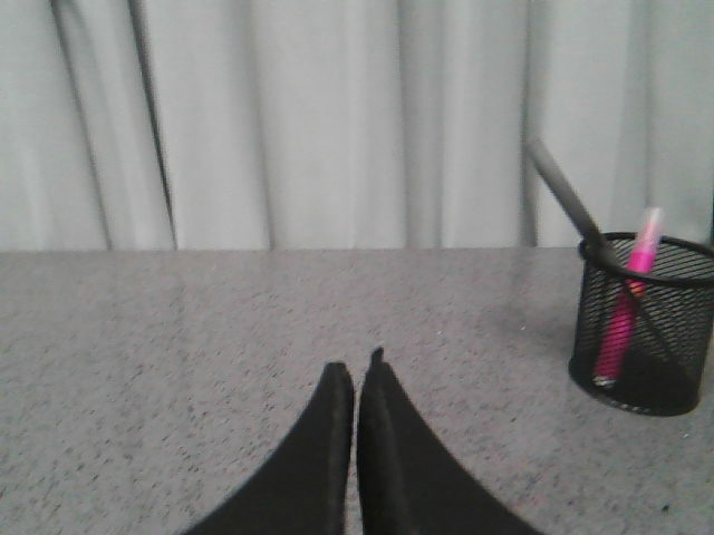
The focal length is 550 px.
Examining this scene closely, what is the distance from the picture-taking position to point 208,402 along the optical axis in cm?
36.0

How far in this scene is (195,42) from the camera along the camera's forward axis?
0.542 m

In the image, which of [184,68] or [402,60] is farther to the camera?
[402,60]

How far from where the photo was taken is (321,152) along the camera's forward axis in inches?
24.01

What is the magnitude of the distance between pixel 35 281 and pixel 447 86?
45.9 centimetres

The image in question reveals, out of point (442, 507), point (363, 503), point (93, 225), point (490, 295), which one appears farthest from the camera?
point (93, 225)

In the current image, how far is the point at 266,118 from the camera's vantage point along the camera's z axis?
604mm

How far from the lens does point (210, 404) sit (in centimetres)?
35.8

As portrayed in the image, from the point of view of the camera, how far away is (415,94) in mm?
603

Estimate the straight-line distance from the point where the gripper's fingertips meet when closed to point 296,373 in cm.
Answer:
28.5

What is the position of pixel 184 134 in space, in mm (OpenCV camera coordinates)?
(-180, -115, 573)

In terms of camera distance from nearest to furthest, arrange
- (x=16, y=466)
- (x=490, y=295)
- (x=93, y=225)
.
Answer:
(x=16, y=466), (x=490, y=295), (x=93, y=225)

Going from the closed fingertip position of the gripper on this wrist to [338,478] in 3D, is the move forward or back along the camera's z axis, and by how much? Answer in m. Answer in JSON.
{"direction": "back", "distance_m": 0.045}

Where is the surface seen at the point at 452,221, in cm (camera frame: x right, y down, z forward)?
(10.9, -2.8, 63.5)

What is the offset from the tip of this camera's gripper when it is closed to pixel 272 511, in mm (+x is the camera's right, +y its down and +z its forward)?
(-9, -2, -52)

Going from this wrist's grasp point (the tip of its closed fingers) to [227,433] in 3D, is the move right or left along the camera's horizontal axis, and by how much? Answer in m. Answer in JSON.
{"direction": "left", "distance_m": 0.078}

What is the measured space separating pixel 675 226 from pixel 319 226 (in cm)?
44.3

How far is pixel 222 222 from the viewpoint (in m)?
0.613

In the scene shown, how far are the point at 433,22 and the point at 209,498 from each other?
19.01 inches

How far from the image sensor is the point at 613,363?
0.355 meters

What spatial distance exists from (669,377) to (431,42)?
1.291 ft

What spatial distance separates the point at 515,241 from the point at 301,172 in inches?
10.46

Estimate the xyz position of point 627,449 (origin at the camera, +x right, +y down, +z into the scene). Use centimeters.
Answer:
(15.6, 11.8, 32.1)

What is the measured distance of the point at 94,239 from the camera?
2.006ft

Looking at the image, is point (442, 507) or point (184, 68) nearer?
point (442, 507)

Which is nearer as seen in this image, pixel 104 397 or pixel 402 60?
pixel 104 397

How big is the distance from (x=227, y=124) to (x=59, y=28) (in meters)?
0.181
